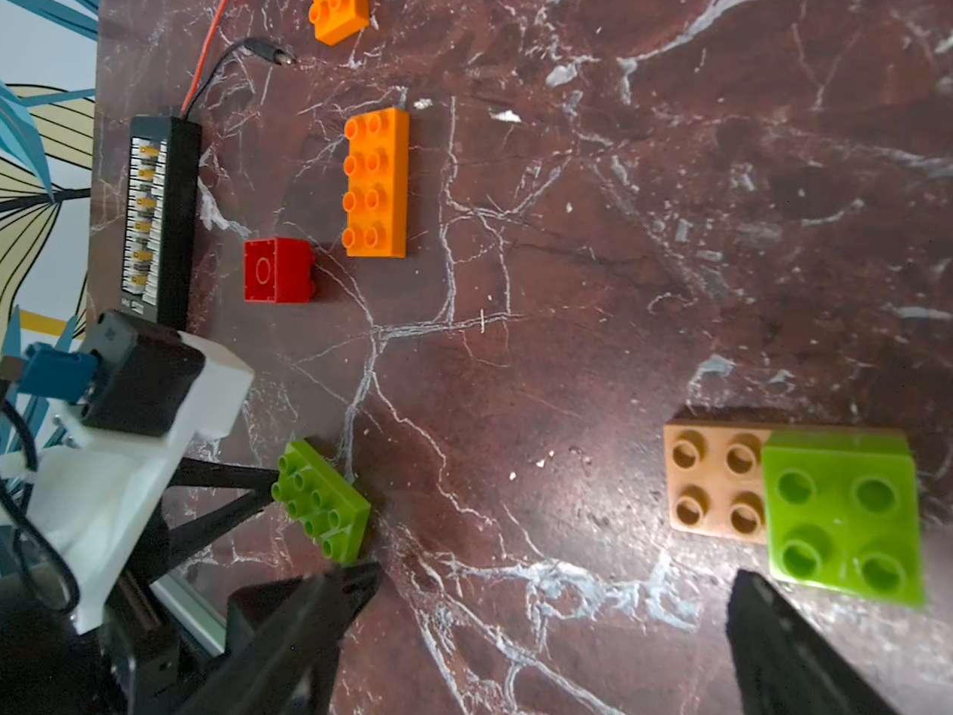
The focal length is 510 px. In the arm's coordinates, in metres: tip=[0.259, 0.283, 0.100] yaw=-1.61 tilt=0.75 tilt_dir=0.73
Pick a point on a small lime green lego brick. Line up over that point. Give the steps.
Small lime green lego brick: at (842, 508)
Where the gripper would land: (670, 489)
Error right in the picture ~ 0.048 m
Error up in the picture ~ 0.008 m, ignoring height (the point only appears below the landing spot because of the viewpoint)
Picture right, in the arm's axes = (cos(yaw), sin(yaw)) = (cos(-1.61), sin(-1.61)) = (-0.039, -0.999)
Picture up, in the arm's axes = (-sin(yaw), cos(yaw)) = (0.999, -0.039)
Move = error right * picture right + error up * picture up = 0.048 * (-0.039, -0.999) + 0.008 * (0.999, -0.039) = (0.006, -0.048) m
Target = tip + move = (0.259, 0.283) + (0.006, -0.048) = (0.265, 0.235) m
Length of the move = sqrt(0.006**2 + (-0.048)**2) = 0.048 m
Lined up before moving (within 0.02 m)? 0.048 >= 0.02, so no
